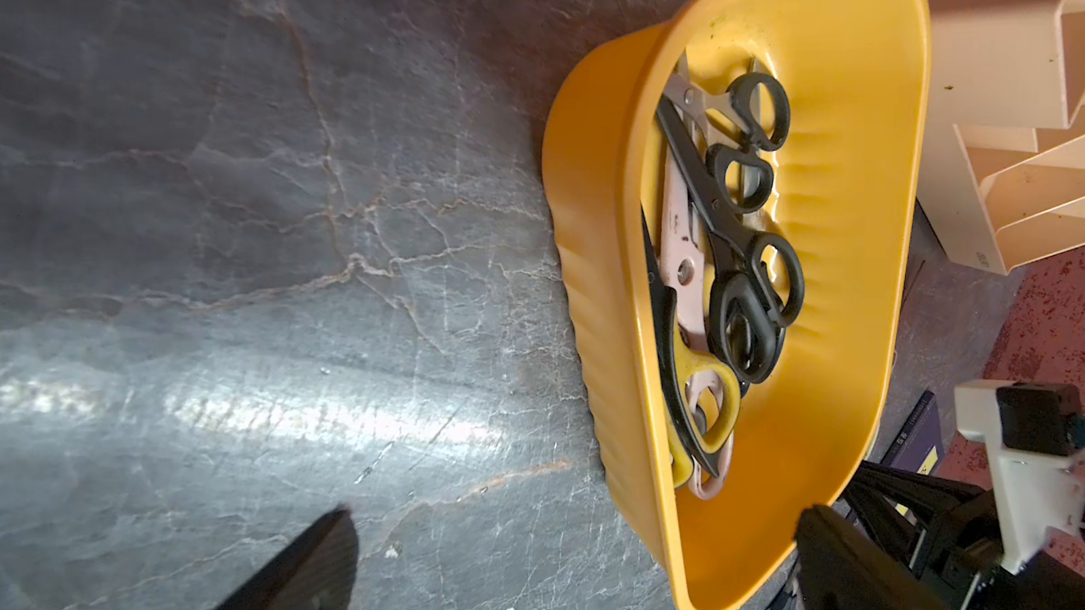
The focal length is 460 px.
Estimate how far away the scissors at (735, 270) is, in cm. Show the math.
Actual size ~ 13.7 cm
Endpoints: (721, 97), (745, 382)
Size in pixels = sqrt((745 - 721)**2 + (382 - 97)**2) = 286 px
Depth = focal length * actual size / size in pixels = 460 * 13.7 / 286 = 22.0 cm
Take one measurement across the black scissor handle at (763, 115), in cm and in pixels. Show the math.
Actual size ~ 3.9 cm
Endpoints: (749, 72), (775, 149)
Size in pixels = sqrt((775 - 749)**2 + (149 - 72)**2) = 81 px
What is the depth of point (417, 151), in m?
0.145
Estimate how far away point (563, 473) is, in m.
0.220
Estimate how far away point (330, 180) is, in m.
0.134
